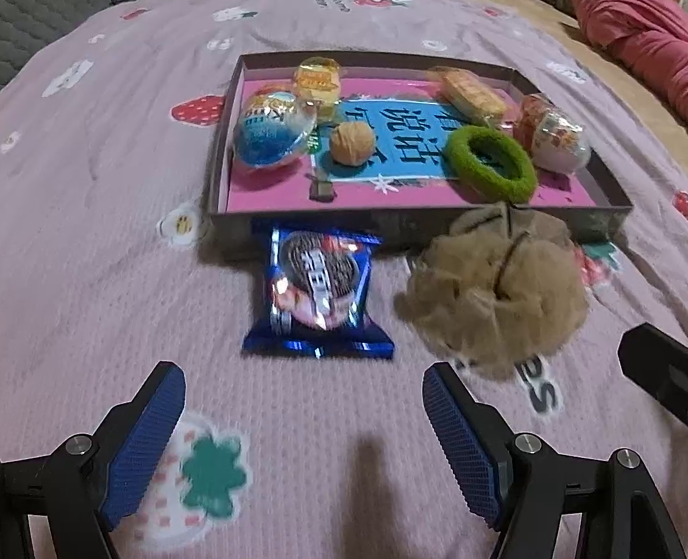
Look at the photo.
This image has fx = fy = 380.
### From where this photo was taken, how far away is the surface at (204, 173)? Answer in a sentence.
The surface at (204, 173) is at a depth of 24.6 centimetres.

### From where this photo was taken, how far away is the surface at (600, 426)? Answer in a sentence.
The surface at (600, 426) is at a depth of 15.0 centimetres.

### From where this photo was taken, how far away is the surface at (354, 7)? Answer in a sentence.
The surface at (354, 7) is at a depth of 51.3 centimetres.

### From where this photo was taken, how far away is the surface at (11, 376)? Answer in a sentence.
The surface at (11, 376) is at a depth of 13.6 centimetres.

